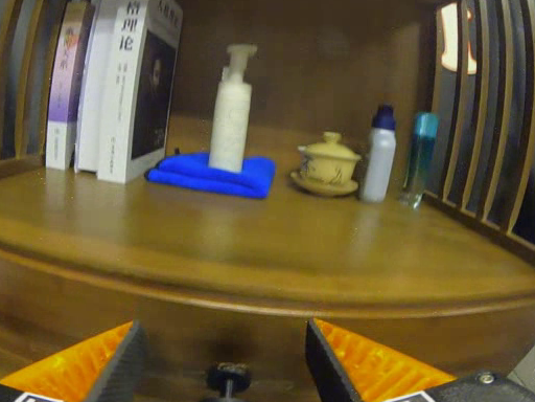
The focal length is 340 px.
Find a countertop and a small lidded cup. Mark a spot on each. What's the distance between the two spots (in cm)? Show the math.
Countertop: at (227, 237), depth: about 25.2 cm
Small lidded cup: at (327, 161), depth: about 39.1 cm
Gap in the image plane: about 14.1 cm
Depth gap = 39.1 - 25.2 = 13.9 cm
Distance = sqrt(gap in the image plane^2 + depth gap^2) = sqrt(14.1^2 + 13.9^2) = 19.8 cm
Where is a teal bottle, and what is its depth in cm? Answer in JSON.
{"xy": [420, 153], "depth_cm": 41.1}
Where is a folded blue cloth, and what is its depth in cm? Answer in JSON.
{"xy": [214, 175], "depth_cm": 37.6}
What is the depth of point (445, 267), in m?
0.218
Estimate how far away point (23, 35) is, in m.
0.297
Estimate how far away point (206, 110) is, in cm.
51.0
